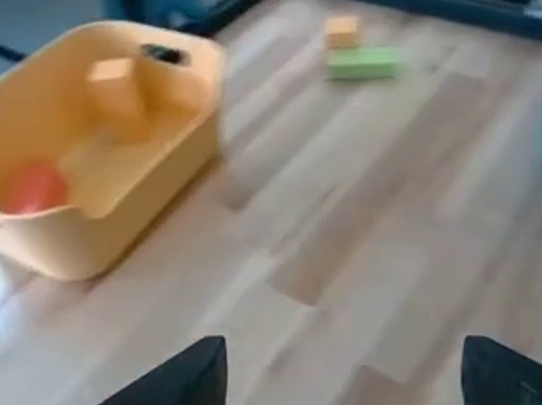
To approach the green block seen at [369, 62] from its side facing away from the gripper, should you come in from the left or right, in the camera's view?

Right.

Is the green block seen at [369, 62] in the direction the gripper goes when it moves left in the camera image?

No.

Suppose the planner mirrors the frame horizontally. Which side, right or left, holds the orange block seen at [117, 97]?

Right.

